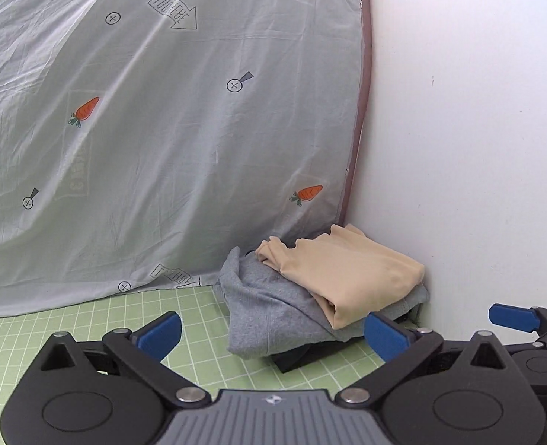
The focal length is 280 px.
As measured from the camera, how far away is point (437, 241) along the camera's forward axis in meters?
0.418

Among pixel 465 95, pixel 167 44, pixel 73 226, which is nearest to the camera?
pixel 465 95

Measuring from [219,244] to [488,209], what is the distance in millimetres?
499

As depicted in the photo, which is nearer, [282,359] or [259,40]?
[282,359]

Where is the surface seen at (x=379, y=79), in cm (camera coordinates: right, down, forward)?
(21.6, -29.9, 49.2)

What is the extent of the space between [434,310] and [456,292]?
0.200 feet

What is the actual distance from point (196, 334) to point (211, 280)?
0.161 m

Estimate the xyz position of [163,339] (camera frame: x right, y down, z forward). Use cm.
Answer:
(-5.1, 5.3, 11.3)

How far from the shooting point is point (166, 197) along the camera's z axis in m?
0.501

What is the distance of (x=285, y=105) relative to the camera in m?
0.485

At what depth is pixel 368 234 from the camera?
592 mm

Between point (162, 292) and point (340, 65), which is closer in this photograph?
point (340, 65)

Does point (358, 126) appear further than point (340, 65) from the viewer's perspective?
Yes

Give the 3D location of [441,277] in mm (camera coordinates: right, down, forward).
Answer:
(290, 88, 412)

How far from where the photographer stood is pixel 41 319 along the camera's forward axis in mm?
412

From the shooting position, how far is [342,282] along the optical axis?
0.387m

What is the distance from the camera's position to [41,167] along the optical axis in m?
0.396

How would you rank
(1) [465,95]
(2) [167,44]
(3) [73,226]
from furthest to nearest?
(3) [73,226] → (2) [167,44] → (1) [465,95]

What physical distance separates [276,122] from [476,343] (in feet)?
1.590

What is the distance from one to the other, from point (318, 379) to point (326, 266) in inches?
7.09

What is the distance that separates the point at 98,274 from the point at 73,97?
1.222 ft

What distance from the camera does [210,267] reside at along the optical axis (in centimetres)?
58.7

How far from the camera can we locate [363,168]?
586 mm
